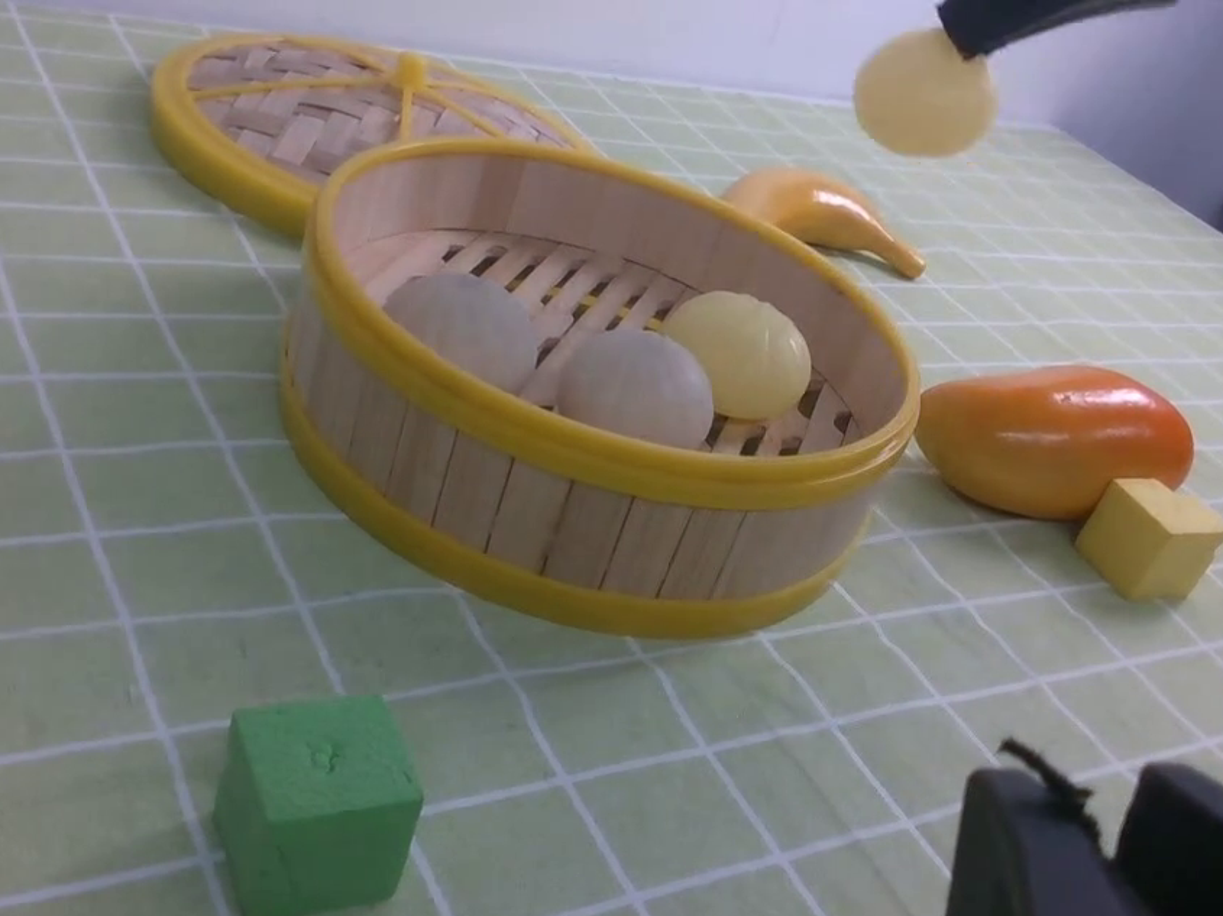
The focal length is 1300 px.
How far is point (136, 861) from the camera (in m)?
0.290
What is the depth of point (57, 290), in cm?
45.8
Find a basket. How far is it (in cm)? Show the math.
Location: (614, 533)
Opposite edges: (301, 291), (872, 495)
Size in pixels = √((872 − 301)² + (495 − 291)²) = 606 px
Real size ≈ 19.0 cm
Distance from the camera = focal length × real size ÷ size in pixels = 1300 × 19.0 ÷ 606 = 40.8 cm
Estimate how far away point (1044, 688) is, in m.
0.442
